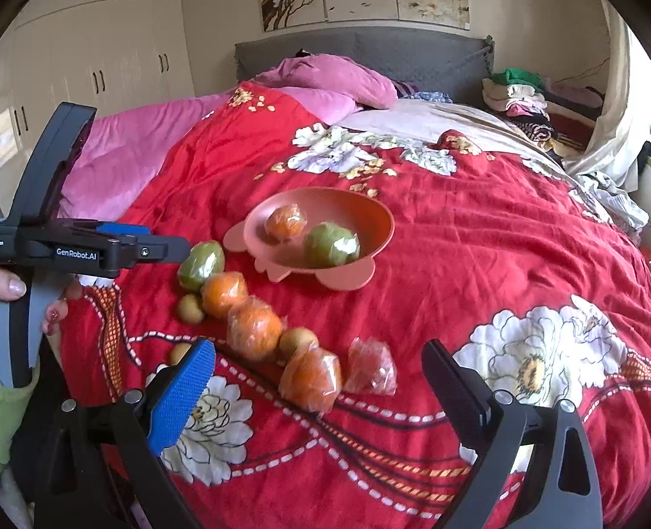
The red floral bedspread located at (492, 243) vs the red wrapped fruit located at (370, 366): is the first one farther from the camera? yes
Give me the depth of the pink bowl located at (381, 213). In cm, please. Looks like 26.4 centimetres.
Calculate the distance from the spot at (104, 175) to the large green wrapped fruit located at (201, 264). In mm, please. About 357 millimetres, straight-line.
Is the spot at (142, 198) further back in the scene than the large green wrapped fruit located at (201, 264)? yes
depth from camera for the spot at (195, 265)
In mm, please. Roughly 213 millimetres from the viewpoint.
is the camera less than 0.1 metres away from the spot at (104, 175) no
